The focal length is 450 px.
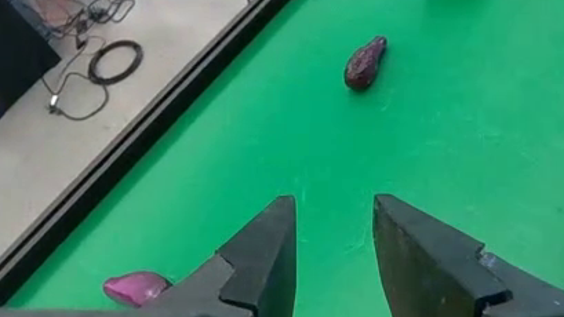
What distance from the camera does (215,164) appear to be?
14.02 inches

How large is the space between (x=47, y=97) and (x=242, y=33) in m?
2.00

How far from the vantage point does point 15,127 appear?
2041 millimetres

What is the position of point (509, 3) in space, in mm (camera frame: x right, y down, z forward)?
(187, -127, 357)

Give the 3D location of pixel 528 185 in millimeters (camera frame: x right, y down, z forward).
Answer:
(149, 16, 266)

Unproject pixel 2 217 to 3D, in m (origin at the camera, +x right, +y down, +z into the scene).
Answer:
(-1.064, 0.222, 1.719)

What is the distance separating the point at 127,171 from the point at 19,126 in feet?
6.47

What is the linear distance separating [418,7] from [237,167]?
0.700ft

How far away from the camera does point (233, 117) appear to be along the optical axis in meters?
0.38

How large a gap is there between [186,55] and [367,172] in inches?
69.54

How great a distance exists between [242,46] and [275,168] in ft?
0.51

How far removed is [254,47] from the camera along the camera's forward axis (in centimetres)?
42.7

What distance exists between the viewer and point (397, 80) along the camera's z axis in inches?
13.67

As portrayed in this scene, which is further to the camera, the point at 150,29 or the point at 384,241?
the point at 150,29

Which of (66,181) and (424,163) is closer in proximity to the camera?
(424,163)

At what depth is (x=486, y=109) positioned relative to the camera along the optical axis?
30.6 centimetres

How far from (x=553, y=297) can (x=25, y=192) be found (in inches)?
78.32

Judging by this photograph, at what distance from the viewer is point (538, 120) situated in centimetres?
28.8

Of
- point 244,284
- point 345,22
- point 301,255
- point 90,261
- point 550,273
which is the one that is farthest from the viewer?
point 345,22

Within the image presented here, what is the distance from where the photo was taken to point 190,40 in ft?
6.59

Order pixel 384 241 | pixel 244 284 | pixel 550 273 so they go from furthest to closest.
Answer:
pixel 550 273
pixel 384 241
pixel 244 284

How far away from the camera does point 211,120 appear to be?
38.7 centimetres

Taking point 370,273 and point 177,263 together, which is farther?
point 177,263
